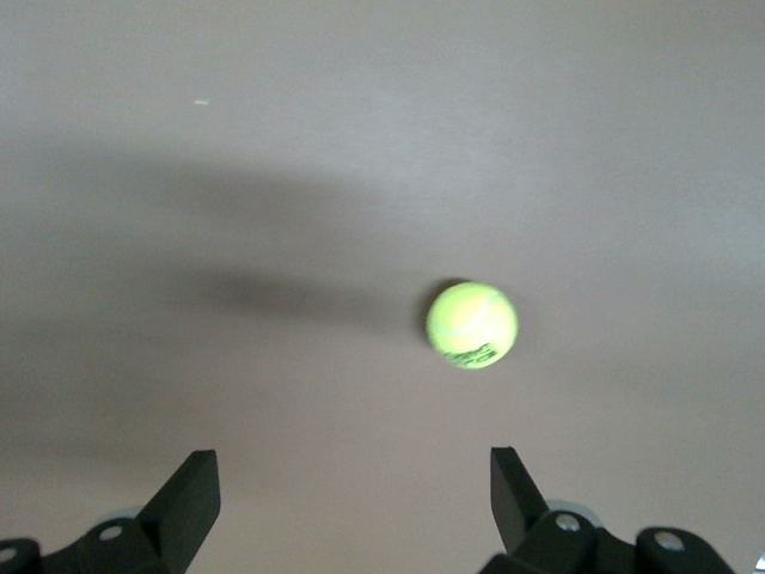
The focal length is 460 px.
Left or right of the claw is the tennis ball?
Answer:
Right.
From the camera's perspective on the wrist, up or down to point at the tennis ball?
Answer:
Up.
Ignoring left-right and up-down, how far ahead of the fingers along the approach axis is the tennis ball in centimeters?
Answer:
19.2 cm.
